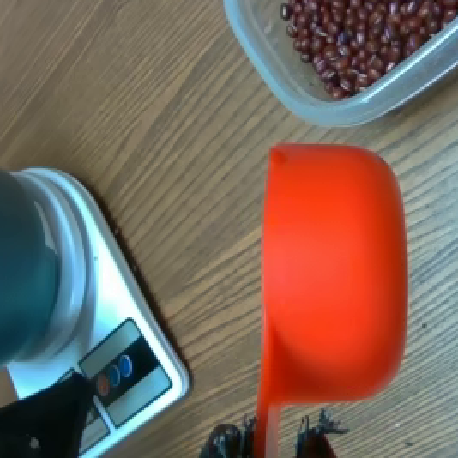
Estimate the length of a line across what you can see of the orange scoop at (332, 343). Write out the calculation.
Physical size ≈ 2.4 cm
Edge pixels: (263, 341), (402, 346)
Apparent size = √((402 − 263)² + (346 − 341)²) = 139 px
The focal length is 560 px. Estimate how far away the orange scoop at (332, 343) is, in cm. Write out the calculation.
Distance from the camera = focal length × physical size ÷ apparent size = 560 × 2.4 ÷ 139 = 9.7 cm
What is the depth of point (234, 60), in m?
0.35
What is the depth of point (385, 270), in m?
0.09
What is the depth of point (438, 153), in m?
0.29
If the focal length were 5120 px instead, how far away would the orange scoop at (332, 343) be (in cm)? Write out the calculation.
Distance from the camera = focal length × physical size ÷ apparent size = 5120 × 2.4 ÷ 139 = 88.4 cm
